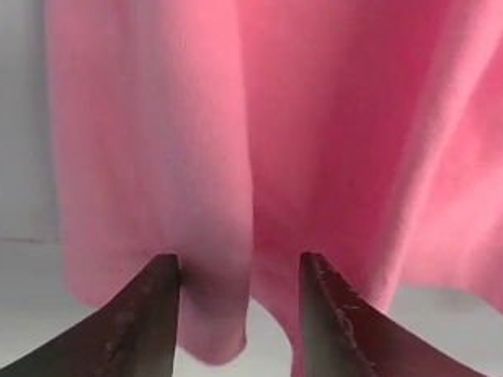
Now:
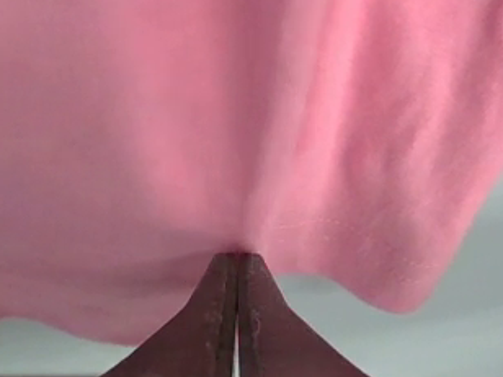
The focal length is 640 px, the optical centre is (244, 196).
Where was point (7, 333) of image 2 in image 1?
hidden
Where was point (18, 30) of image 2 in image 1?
[308, 22]
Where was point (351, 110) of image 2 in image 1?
out of view
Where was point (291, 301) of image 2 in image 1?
[424, 317]
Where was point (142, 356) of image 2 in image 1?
on the gripper
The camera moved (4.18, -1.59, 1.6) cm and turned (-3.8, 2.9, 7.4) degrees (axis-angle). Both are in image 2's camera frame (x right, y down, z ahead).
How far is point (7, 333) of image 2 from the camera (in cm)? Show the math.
Same point in image 1: hidden, so can't triangulate
Depth by eye ≈ 18.9 cm
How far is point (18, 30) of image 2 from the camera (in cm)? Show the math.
Same point in image 1: (308, 22)
Lens distortion: small
Corrected for the turn = (308, 22) rotated by (3.8, -2.9, -7.4) degrees = (250, -29)
Shift in x = 250 - 18 = 232 px
Pixels from centre = 250 - 244 = 6 px
Depth = (focal length × move right - pixels from centre × move ahead) / shift = (640 × 4.18 - 6 × 1.6) / 232 = (2675.2 - 9.6) / 232 = 2665.6 / 232 = 11.5 cm
